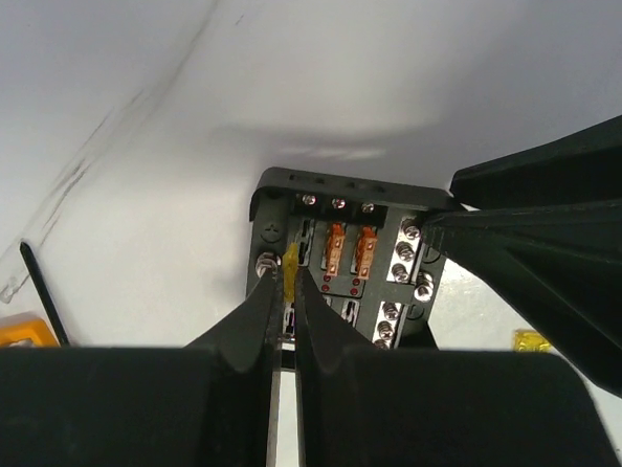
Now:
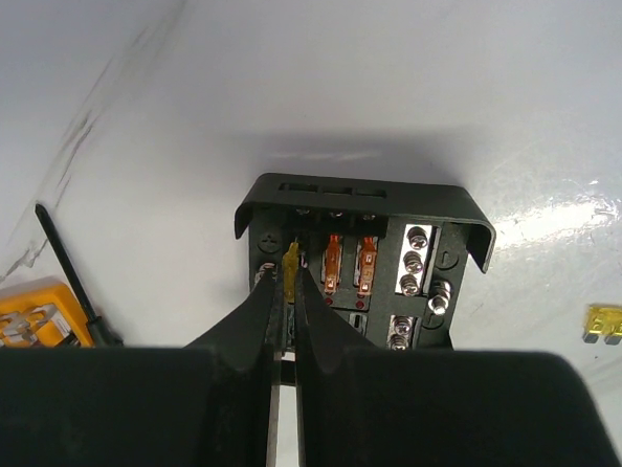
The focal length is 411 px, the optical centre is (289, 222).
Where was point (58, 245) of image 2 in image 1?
[39, 281]
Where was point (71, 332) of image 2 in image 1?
hidden
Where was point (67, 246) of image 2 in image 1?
[48, 282]
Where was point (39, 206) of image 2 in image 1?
[23, 244]
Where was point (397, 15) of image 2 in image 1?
[359, 93]
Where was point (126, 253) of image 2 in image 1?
[107, 289]
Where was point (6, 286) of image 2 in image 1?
out of view
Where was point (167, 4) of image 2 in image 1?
[163, 72]
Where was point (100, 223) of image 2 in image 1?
[84, 261]
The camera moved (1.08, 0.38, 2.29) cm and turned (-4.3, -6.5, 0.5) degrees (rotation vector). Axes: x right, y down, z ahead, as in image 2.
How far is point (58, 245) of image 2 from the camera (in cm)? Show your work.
Match in image 1: (39, 281)
Lens distortion: small
Without the rotation = (39, 281) rotated by (4.3, 6.5, -0.5) degrees = (101, 249)
Shift in x = 101 - 58 = 43 px
Pixels from centre = 101 - 289 = -188 px
Depth = (focal length · move right - pixels from centre · move ahead) / shift = (411 · 1.08 - (-188) · 2.29) / 43 = (443.88 - (-430.52)) / 43 = 874.4 / 43 = 20.3 cm
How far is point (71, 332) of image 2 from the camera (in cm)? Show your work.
Match in image 1: hidden, so can't triangulate
Depth by eye ≈ 21.8 cm
